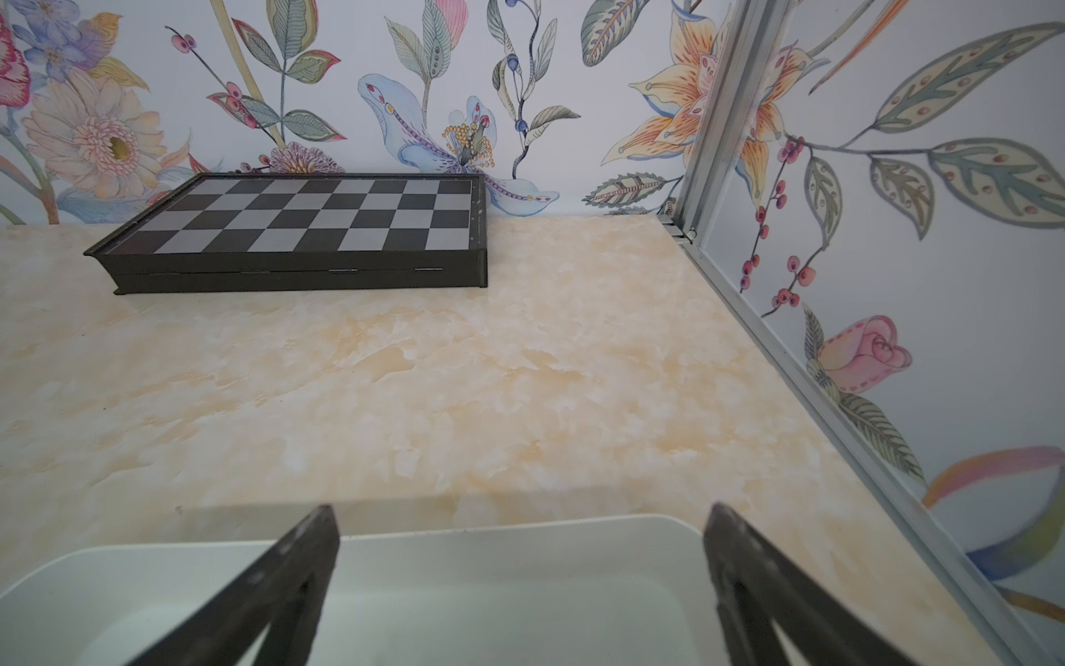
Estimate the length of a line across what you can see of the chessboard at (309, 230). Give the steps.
True span ≈ 31.9 cm
Opposite edges: (111, 234), (484, 227)
Span in the image = √((484 − 111)² + (234 − 227)²) = 373 px
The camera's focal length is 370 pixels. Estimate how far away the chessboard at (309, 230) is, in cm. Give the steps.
Distance = focal length × true span / span in the image = 370 × 31.9 / 373 = 31.6 cm
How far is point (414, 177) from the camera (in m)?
0.419
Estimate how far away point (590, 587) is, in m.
0.172
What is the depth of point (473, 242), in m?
0.327
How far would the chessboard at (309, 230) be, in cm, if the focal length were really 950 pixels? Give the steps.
Distance = focal length × true span / span in the image = 950 × 31.9 / 373 = 81.2 cm
